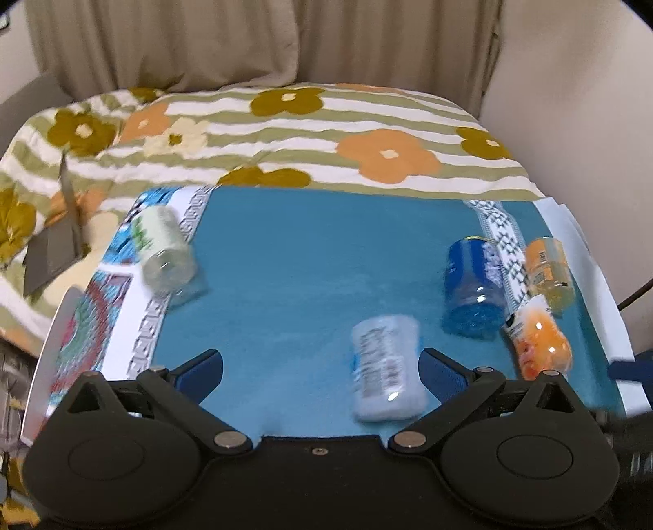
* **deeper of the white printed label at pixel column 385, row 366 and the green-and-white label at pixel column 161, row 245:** green-and-white label
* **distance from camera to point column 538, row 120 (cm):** 78
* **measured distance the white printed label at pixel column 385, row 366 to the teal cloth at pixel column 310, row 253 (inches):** 7
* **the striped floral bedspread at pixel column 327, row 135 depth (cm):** 83
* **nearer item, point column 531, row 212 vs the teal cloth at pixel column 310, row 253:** teal cloth at pixel column 310, row 253
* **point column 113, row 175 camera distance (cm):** 75
